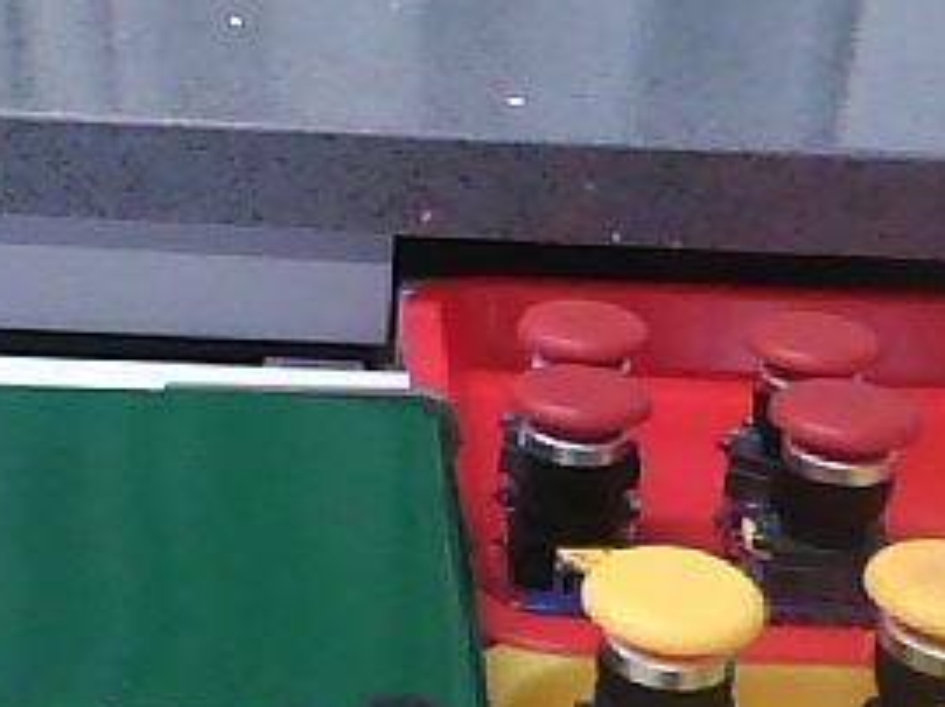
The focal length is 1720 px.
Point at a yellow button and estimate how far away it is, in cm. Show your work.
Location: (670, 603)
Endpoints: (582, 602), (761, 602)
Size in pixels = 761 - 582 = 179 px
Real size ≈ 3.7 cm
Depth = focal length · real size / size in pixels = 1720 · 3.7 / 179 = 35.6 cm
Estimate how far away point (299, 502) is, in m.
0.409
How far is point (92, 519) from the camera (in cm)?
39.8
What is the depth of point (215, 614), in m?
0.363
